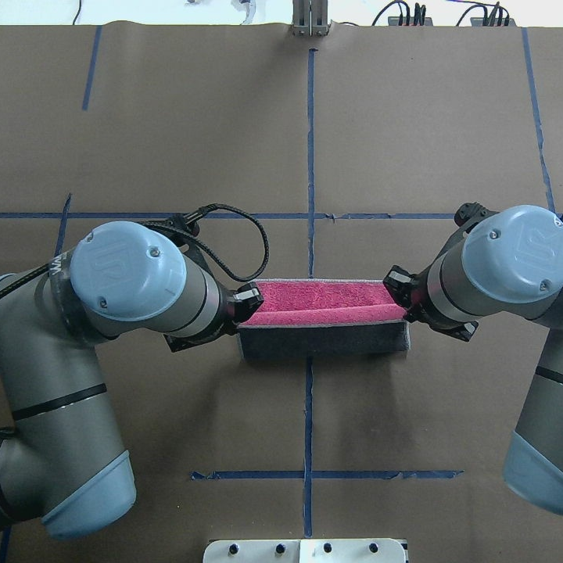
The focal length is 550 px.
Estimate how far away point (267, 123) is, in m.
0.960
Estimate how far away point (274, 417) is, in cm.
78.5
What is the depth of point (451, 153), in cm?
94.2
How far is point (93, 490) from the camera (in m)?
0.432
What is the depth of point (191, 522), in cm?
73.3
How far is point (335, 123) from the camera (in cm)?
96.2
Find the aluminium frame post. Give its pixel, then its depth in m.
(309, 17), 0.992 m
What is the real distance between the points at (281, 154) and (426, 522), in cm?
61.5
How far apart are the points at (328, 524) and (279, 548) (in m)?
0.072
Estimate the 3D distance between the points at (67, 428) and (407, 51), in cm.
87.8
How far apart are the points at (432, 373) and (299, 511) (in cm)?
27.0
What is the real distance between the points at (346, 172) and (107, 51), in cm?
50.2
